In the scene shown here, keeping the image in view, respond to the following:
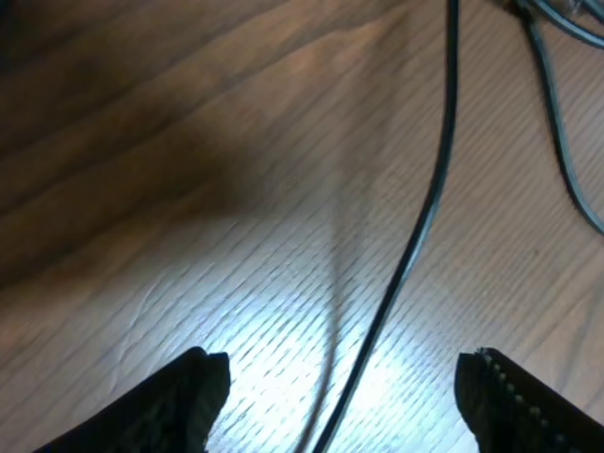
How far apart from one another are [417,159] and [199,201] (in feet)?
0.284

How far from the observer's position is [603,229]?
207 mm

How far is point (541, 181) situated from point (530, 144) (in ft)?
0.066

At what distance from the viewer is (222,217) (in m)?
0.139

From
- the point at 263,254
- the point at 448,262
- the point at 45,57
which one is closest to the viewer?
the point at 45,57

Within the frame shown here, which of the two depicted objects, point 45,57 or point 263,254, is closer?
point 45,57

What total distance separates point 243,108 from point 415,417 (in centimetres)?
14.8

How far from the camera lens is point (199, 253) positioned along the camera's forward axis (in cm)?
13.8

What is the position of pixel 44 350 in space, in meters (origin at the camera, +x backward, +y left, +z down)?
(-0.126, 0.075, 0.036)

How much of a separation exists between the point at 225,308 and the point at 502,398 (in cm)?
9.3

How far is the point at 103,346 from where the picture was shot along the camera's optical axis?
132 mm

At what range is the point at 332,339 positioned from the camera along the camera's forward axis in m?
0.159

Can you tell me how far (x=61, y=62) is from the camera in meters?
0.120

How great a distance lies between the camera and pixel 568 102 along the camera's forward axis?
19.1 centimetres

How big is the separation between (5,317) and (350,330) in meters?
0.110

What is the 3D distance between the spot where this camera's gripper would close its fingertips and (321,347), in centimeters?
6.4

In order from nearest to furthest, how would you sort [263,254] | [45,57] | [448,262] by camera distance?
[45,57]
[263,254]
[448,262]

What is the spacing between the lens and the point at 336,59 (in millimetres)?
147

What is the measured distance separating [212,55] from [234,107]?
1.7 cm

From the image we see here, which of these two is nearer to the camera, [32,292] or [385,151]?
[32,292]

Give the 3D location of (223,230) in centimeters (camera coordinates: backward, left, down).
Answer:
(-14.0, 2.6, 0.1)

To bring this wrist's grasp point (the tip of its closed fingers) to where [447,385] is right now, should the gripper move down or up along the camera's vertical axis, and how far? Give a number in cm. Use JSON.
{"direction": "down", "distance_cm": 4.0}

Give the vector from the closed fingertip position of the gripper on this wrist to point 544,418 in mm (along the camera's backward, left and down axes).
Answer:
(33, -30, -3)

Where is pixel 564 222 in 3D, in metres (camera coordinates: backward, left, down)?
(-0.199, -0.136, -0.002)

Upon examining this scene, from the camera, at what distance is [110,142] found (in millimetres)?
126

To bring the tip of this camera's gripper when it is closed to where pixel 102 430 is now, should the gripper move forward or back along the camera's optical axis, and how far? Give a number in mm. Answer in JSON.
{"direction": "back", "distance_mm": 32}
